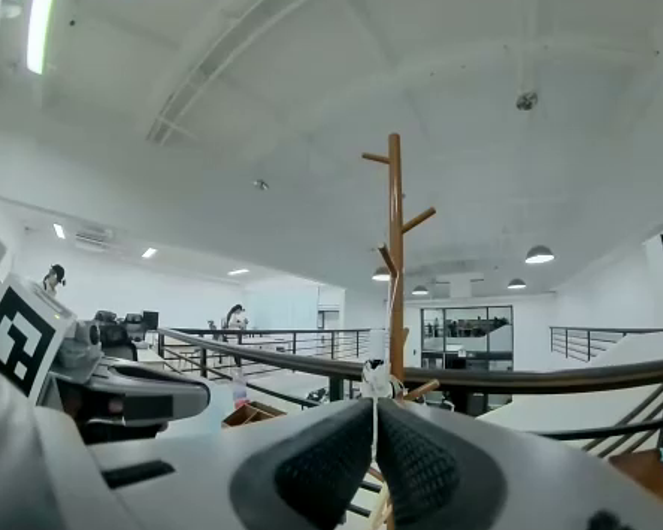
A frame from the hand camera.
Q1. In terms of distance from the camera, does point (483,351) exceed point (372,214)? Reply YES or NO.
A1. YES

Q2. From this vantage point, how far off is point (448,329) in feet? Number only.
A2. 22.3

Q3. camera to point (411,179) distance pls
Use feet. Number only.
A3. 11.5

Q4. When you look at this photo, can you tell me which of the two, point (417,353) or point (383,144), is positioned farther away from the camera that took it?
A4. point (417,353)

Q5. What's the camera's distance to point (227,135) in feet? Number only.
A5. 9.7

